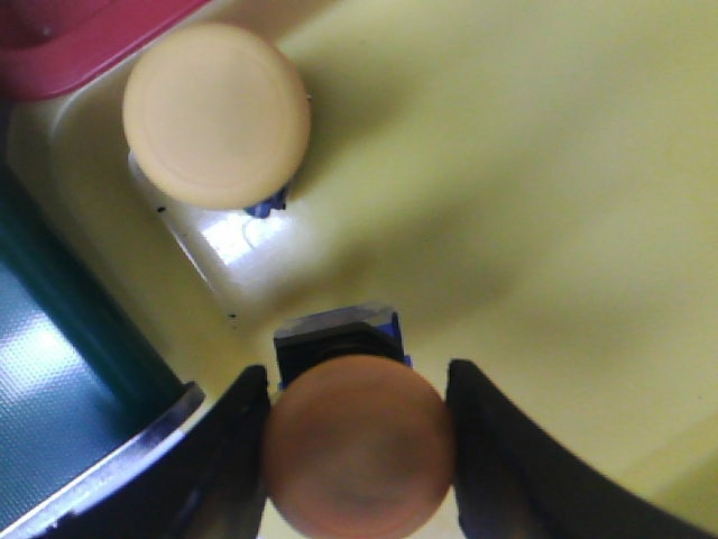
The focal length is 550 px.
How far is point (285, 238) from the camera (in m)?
0.198
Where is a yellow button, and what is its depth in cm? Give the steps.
Location: (215, 117)
Opposite edges: (123, 116), (309, 116)
Size in pixels = 309 − 123 = 186 px
Real size ≈ 3.9 cm
Distance = focal length × real size ÷ size in pixels = 550 × 3.9 ÷ 186 = 11.5 cm
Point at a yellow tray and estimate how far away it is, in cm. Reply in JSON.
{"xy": [539, 202], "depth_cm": 20.3}
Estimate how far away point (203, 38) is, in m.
0.117
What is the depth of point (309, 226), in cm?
19.8
